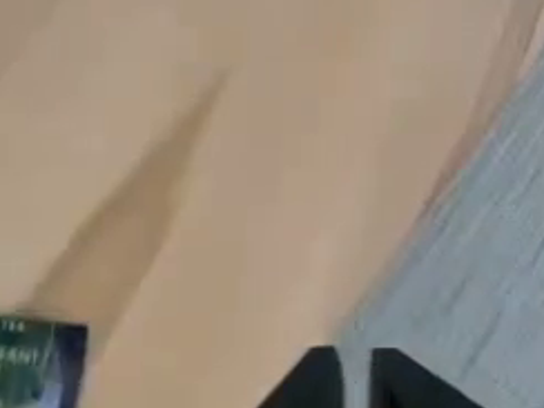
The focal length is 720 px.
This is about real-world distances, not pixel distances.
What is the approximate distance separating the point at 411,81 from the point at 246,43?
0.066 meters

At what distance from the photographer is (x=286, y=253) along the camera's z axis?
0.251 meters

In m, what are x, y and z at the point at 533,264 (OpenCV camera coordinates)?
(0.094, 0.022, 0.256)

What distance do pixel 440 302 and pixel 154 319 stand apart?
97 mm

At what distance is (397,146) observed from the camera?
27.2 cm

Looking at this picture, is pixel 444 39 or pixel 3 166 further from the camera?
pixel 444 39

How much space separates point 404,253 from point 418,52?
8.6cm

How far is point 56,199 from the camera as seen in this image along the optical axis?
9.93 inches

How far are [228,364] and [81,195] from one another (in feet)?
0.257

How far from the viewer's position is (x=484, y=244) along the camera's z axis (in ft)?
0.846

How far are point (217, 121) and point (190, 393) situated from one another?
100 mm

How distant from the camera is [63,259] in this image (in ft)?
0.798

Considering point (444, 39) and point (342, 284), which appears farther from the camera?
point (444, 39)

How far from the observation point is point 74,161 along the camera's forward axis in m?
0.259

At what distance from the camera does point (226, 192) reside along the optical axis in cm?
25.8

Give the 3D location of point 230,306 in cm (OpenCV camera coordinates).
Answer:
(-1.3, 3.4, 24.1)

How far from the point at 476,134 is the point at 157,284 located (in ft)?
0.434

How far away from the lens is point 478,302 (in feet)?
0.815

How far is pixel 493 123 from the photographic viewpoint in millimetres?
280

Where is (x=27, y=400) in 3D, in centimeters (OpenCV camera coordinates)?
(-7.5, 6.0, 22.0)

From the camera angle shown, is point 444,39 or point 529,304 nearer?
point 529,304
